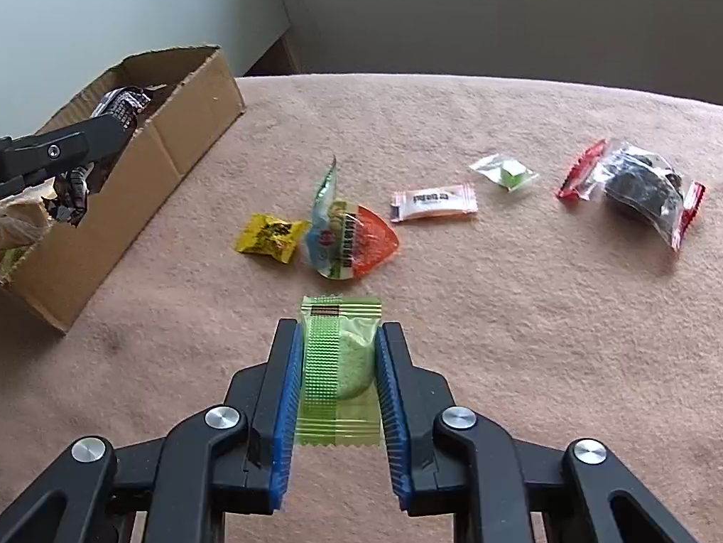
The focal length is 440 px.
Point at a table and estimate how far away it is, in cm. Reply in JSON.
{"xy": [616, 379], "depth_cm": 15.4}
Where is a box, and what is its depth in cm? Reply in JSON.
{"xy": [161, 158], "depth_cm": 30.1}
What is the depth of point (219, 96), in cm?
34.4
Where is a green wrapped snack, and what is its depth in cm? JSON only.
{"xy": [340, 372], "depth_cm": 11.3}
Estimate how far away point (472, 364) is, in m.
0.181
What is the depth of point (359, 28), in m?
0.782
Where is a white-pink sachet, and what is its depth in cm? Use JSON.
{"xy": [432, 202], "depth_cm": 24.3}
